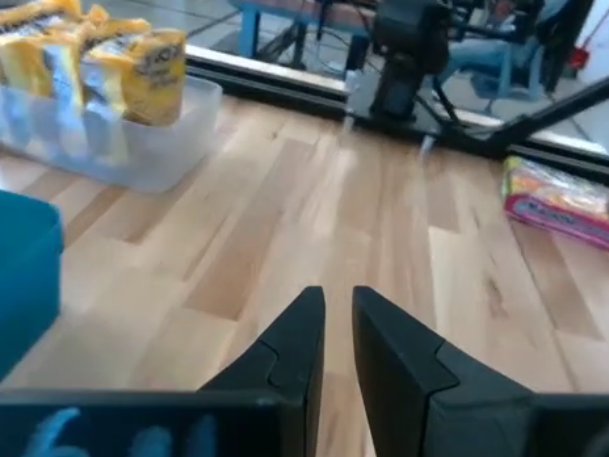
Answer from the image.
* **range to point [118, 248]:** 0.304 meters
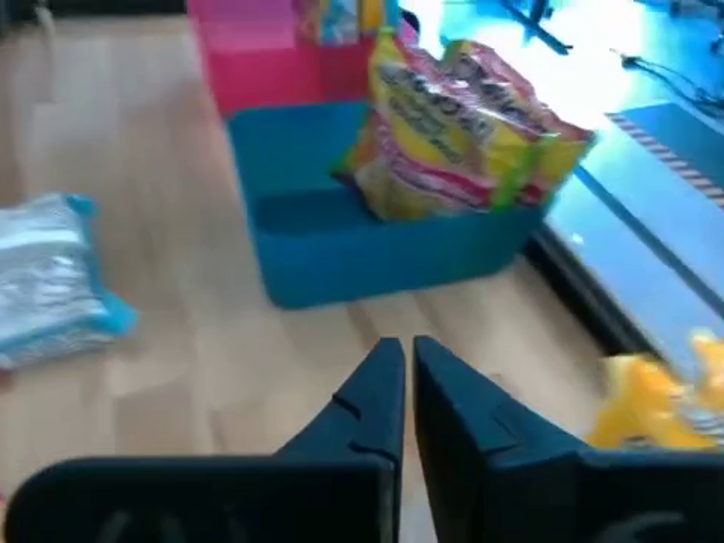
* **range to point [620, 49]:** 2.976 meters
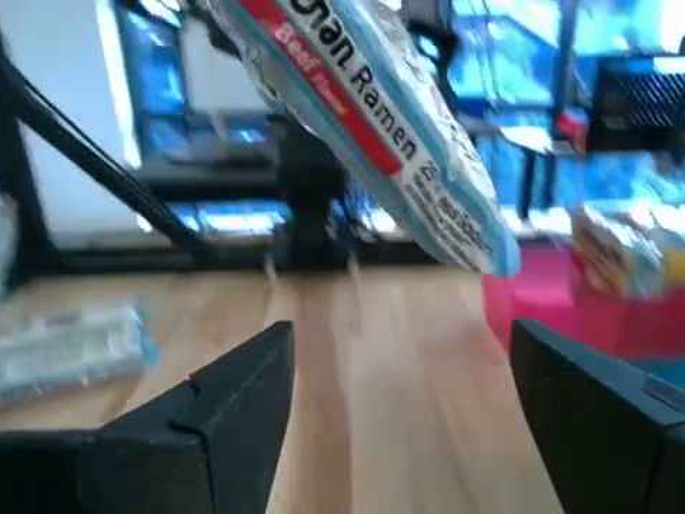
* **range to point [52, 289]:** 0.585 meters
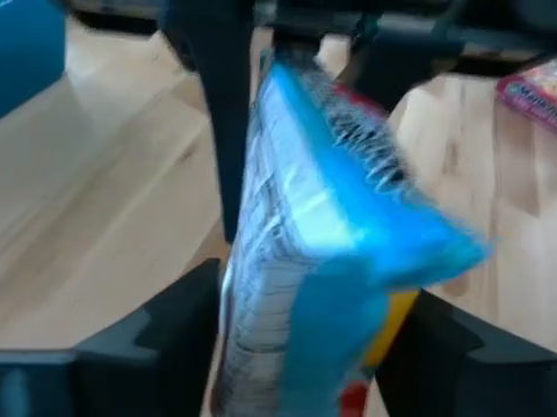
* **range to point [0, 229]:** 0.177 meters
